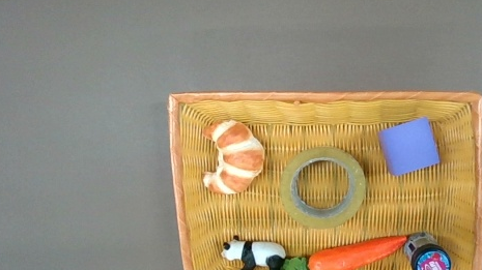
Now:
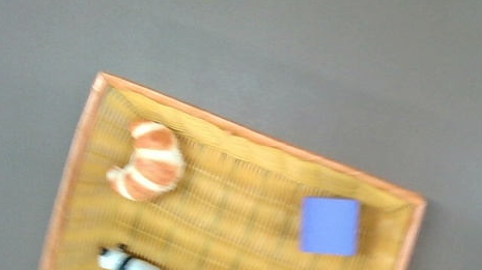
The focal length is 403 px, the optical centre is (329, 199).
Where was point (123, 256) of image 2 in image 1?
[241, 243]
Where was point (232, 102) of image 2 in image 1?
[280, 80]
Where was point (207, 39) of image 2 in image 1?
[237, 34]
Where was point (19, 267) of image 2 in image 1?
out of view
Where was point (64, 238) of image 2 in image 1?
[192, 246]
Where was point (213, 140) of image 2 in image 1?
[279, 117]
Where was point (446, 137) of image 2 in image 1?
[471, 37]
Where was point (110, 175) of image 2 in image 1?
[205, 181]
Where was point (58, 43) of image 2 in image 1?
[111, 89]
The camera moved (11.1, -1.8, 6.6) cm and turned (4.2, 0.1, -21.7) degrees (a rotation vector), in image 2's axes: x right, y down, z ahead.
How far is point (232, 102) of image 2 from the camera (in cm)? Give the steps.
Same point in image 1: (280, 80)
Lens distortion: small
With the camera's turn undone = (280, 80) rotated by (-4.2, -0.1, 21.7) degrees = (321, 101)
Parallax in x = 321 - 232 = 89 px
Pixels from centre = 321 - 329 = -8 px
Depth = (focal length · move right - pixels from centre · move ahead) / parallax = (403 · 11.1 - (-8) · 6.6) / 89 = (4473.3 - (-52.8)) / 89 = 4526.1 / 89 = 50.9 cm
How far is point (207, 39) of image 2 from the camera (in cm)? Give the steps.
Same point in image 1: (237, 34)
Lens distortion: small
With the camera's turn undone = (237, 34) rotated by (-4.2, -0.1, 21.7) degrees = (299, 45)
Parallax in x = 299 - 207 = 92 px
Pixels from centre = 299 - 329 = -30 px
Depth = (focal length · move right - pixels from centre · move ahead) / parallax = (403 · 11.1 - (-30) · 6.6) / 92 = (4473.3 - (-198)) / 92 = 4671.3 / 92 = 50.8 cm
